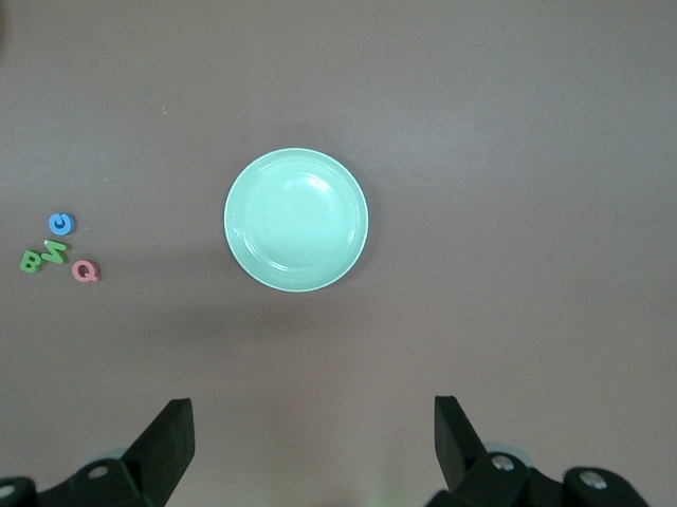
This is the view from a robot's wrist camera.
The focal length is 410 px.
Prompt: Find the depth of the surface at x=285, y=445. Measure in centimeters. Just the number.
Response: 64.3

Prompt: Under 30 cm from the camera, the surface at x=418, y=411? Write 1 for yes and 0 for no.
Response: 0

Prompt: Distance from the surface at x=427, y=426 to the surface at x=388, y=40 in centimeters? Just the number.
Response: 56.7

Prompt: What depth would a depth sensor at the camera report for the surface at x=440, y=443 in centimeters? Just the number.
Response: 13.6

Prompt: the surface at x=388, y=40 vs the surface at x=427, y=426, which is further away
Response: surface at x=427, y=426

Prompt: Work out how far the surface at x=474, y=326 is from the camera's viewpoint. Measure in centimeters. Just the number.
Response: 61.0

